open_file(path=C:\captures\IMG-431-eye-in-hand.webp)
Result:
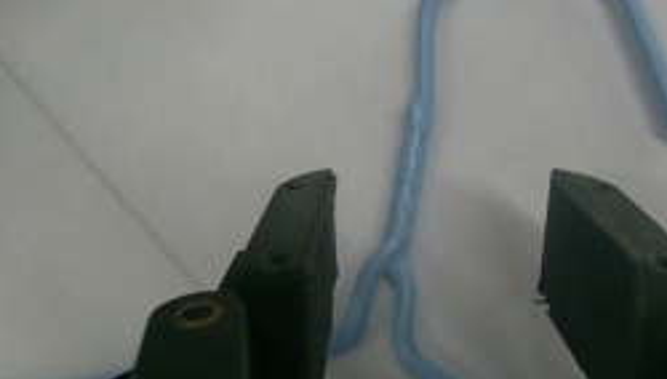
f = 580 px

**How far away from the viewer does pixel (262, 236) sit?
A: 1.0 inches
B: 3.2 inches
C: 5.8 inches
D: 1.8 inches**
B: 3.2 inches

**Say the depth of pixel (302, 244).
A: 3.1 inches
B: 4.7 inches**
A: 3.1 inches

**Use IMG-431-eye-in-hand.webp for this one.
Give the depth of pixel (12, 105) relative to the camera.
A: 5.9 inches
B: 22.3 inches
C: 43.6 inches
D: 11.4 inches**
A: 5.9 inches

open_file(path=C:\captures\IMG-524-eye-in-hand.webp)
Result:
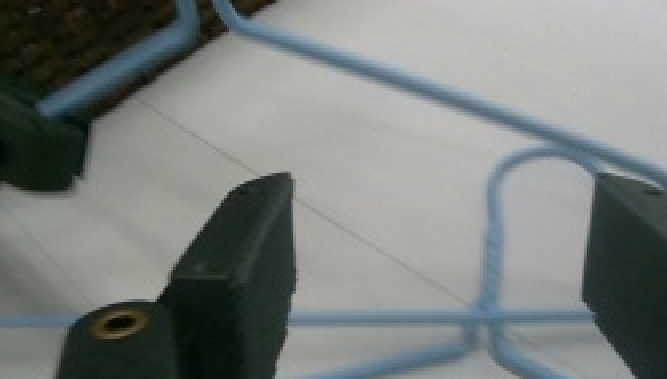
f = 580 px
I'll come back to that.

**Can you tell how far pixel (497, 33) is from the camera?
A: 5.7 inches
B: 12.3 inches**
B: 12.3 inches

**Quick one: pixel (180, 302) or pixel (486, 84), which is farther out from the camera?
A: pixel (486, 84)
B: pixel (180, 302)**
A: pixel (486, 84)

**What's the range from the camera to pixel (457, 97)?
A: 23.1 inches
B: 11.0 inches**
B: 11.0 inches

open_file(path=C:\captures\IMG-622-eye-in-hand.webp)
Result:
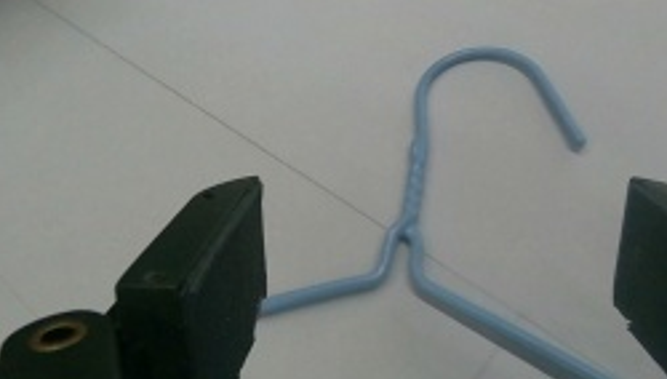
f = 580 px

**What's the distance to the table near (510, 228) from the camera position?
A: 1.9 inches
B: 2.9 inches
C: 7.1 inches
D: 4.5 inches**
C: 7.1 inches

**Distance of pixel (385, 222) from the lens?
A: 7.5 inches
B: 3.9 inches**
A: 7.5 inches

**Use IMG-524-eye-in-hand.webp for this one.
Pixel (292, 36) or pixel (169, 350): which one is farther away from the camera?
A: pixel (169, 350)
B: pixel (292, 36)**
B: pixel (292, 36)

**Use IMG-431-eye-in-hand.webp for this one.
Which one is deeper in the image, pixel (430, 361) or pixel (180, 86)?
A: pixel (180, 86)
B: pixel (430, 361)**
A: pixel (180, 86)

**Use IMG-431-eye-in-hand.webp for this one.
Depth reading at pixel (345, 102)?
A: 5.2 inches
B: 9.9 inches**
A: 5.2 inches

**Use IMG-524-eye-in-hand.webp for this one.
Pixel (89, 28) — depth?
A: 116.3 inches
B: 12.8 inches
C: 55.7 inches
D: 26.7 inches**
B: 12.8 inches

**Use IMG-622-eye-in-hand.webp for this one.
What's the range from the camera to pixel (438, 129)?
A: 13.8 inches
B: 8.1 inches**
B: 8.1 inches

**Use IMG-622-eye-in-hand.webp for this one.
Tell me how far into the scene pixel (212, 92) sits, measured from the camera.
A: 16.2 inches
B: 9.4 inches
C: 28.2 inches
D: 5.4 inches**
B: 9.4 inches

